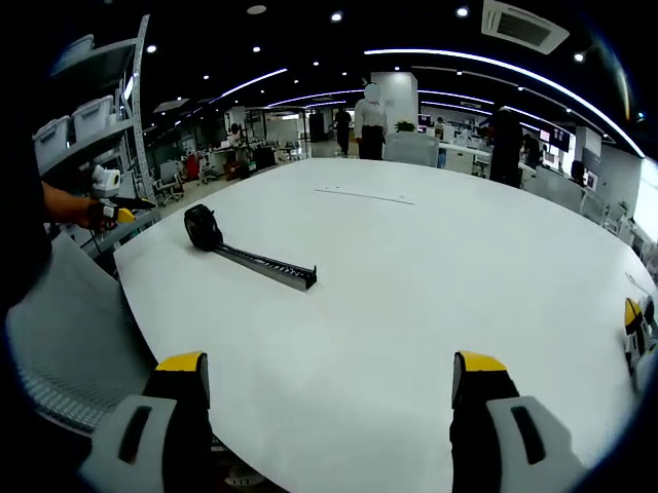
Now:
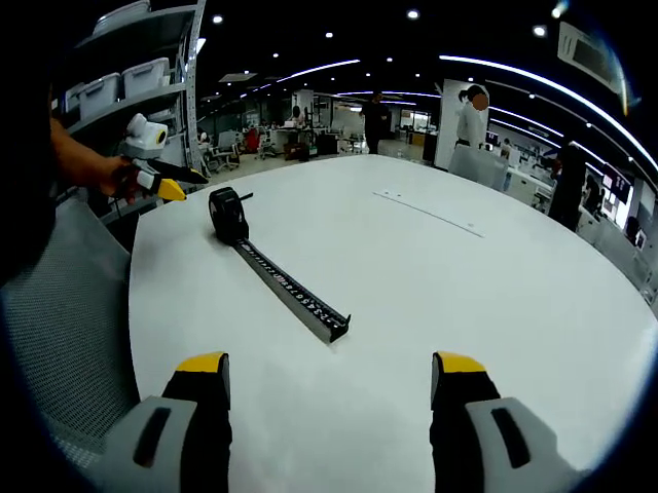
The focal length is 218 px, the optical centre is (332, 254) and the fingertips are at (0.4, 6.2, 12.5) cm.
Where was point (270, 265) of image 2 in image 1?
[251, 257]
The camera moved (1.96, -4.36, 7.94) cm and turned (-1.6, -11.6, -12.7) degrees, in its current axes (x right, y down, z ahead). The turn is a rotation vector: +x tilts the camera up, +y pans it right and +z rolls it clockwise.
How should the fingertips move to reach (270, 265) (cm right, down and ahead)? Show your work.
Match in image 1: (251, 257)
Lens distortion: too large to triangulate
Depth by eye: about 28.0 cm
Right of the camera: about -8.1 cm
Down from the camera: about 1.5 cm
Offset = (right, down, depth) - fingertips = (-8.1, 1.5, 28.0) - (0.4, 6.2, 12.5) = (-8.5, -4.7, 15.5) cm
Is that point where the fingertips would close? no
